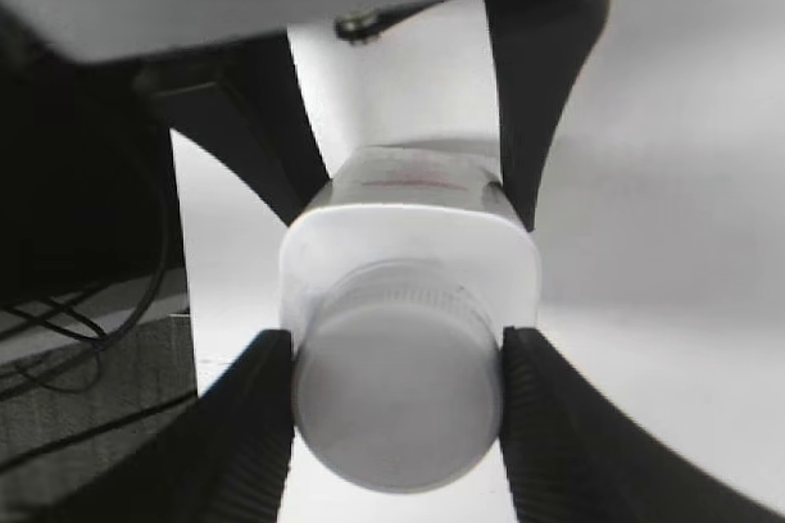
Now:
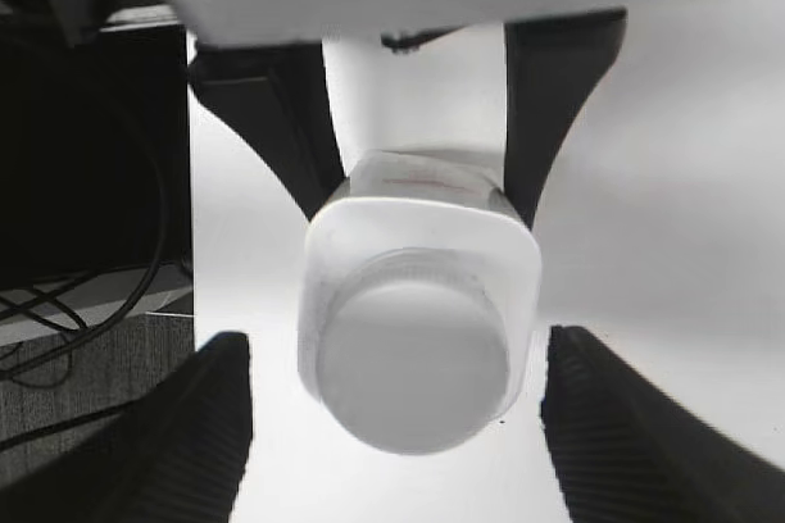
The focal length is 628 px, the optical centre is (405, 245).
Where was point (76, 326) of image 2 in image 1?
[94, 334]
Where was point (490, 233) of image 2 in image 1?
[479, 237]
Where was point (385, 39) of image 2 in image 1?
[339, 29]
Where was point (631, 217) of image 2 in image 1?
[643, 198]
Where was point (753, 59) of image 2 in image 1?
[768, 17]
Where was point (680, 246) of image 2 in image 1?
[698, 227]
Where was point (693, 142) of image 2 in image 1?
[706, 113]
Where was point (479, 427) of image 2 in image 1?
[473, 458]
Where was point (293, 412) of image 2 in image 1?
hidden
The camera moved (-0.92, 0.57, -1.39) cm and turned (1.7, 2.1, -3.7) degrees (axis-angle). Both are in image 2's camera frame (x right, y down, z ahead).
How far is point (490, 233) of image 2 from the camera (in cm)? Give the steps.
Same point in image 1: (479, 237)
Lens distortion: small
Without the rotation = (479, 237) rotated by (-1.7, -2.1, 3.7) degrees = (456, 260)
Shift in x = 456 - 490 = -34 px
Pixels from centre = 456 - 405 = 51 px
Depth = (focal length × move right - pixels from centre × move ahead) / shift = (628 × (-0.92) - 51 × (-1.39)) / (-34) = (-577.76 - (-70.89)) / (-34) = -506.87 / (-34) = 14.9 cm
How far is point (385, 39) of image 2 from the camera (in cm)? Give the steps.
Same point in image 1: (339, 29)
Lens distortion: small
Without the rotation = (339, 29) rotated by (-1.7, -2.1, 3.7) degrees = (330, 44)
Shift in x = 330 - 385 = -55 px
Pixels from centre = 330 - 405 = -75 px
Depth = (focal length × move right - pixels from centre × move ahead) / shift = (628 × (-0.92) - (-75) × (-1.39)) / (-55) = (-577.76 - 104.25) / (-55) = -682.01 / (-55) = 12.4 cm
